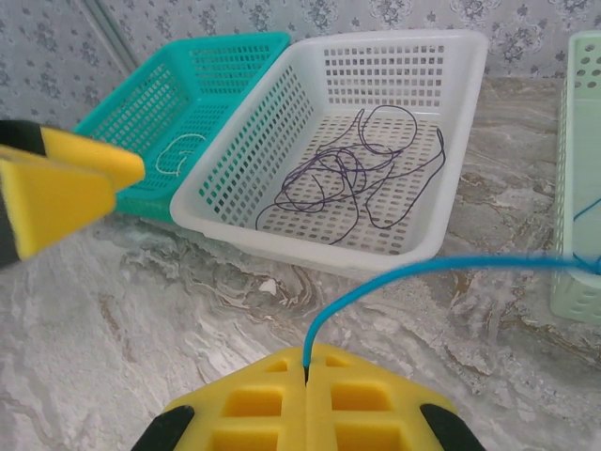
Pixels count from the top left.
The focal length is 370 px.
If you measured from the camera, would the marbled worktop located at (141, 319) or the white basket located at (310, 249) be closer?
=> The white basket.
If you measured from the camera, would the teal basket located at (160, 103) or point (118, 424) be closer?
=> Point (118, 424).
If you measured from the camera, would point (199, 248) or point (43, 169) be closer?
=> Point (43, 169).
If you measured from the camera, would point (503, 102) or point (579, 149) be closer?
=> Point (579, 149).
What's the z-distance of point (370, 58) from the camera? Round it. Don't use digits.
=> Fifty centimetres.
